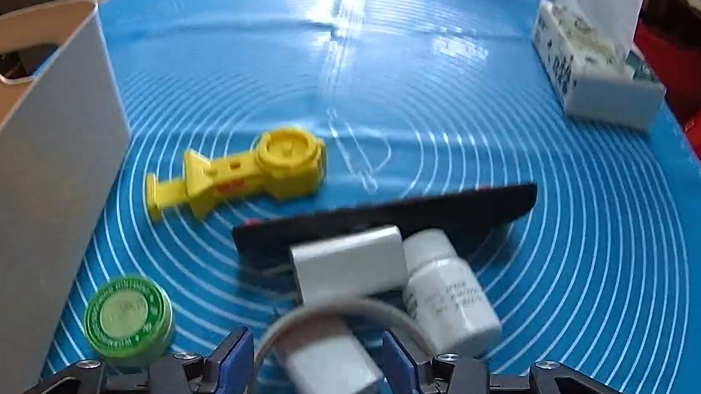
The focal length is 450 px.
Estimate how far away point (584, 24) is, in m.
0.315
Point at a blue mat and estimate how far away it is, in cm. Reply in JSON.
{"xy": [595, 263], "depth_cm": 23.7}
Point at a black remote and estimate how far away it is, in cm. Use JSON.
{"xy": [386, 213], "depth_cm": 21.2}
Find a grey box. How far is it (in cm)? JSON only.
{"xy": [347, 260], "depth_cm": 19.6}
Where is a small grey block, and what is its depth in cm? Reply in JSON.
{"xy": [332, 374], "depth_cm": 18.5}
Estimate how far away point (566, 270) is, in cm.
23.5
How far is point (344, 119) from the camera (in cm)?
31.7
